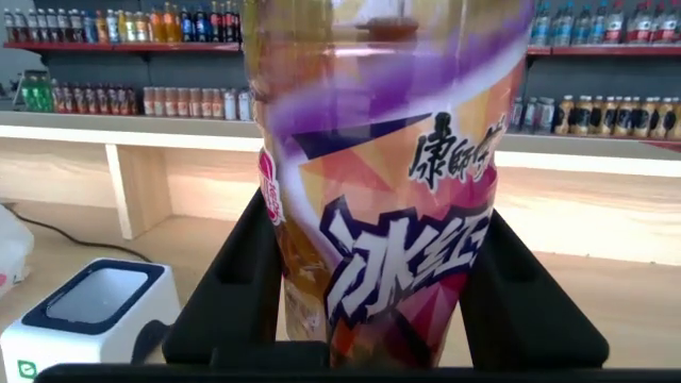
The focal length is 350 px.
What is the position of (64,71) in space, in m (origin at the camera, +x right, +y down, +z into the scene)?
(-1.767, -0.782, 2.213)

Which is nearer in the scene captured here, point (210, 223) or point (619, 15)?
point (210, 223)

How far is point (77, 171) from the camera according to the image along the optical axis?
65.0 cm

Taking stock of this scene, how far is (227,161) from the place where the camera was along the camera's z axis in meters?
0.597

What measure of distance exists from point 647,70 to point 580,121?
1.509 ft

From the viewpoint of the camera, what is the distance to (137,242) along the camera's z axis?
1.801ft

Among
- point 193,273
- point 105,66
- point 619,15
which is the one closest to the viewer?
point 193,273

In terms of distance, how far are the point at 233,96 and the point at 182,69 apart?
1.599 ft

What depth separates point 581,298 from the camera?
439mm

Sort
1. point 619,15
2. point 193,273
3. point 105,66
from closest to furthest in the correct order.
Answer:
point 193,273
point 619,15
point 105,66

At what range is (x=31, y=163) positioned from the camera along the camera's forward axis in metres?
0.665

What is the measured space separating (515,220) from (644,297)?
0.582 ft

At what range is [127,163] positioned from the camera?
53.1cm

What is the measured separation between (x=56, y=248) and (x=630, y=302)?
0.804m

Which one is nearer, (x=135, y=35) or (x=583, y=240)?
(x=583, y=240)

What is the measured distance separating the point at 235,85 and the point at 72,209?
154.1 centimetres

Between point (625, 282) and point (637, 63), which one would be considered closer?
point (625, 282)

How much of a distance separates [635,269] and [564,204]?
133mm

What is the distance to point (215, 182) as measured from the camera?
0.614 meters

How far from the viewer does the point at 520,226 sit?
542 millimetres

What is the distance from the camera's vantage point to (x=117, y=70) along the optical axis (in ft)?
7.055

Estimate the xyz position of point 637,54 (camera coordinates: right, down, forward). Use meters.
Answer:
(1.298, -0.601, 1.488)

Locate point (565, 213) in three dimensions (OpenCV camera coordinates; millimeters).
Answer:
(343, 31, 521)
